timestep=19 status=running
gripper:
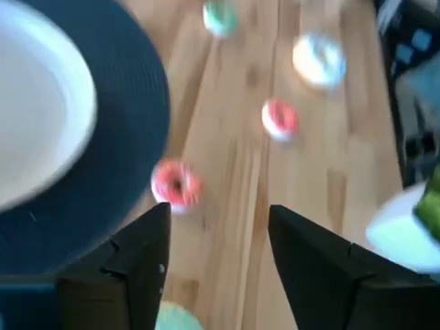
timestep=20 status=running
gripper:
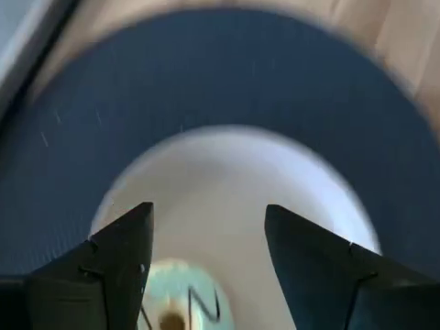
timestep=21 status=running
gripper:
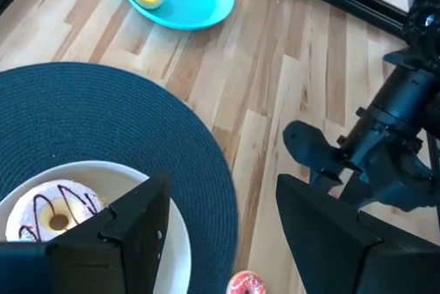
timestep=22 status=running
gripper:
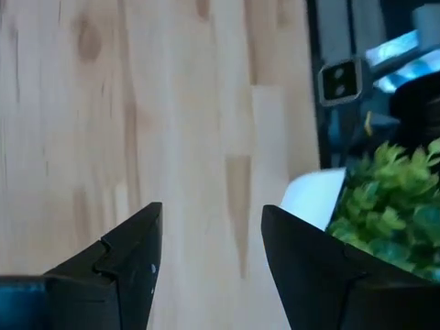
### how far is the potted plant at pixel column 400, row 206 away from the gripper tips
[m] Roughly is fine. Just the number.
0.17

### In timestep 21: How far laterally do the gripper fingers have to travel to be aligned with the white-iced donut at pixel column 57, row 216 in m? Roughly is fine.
left 0.15

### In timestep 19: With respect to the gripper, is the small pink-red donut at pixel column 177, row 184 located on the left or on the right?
left

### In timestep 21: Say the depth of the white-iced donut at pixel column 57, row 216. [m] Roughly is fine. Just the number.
0.27

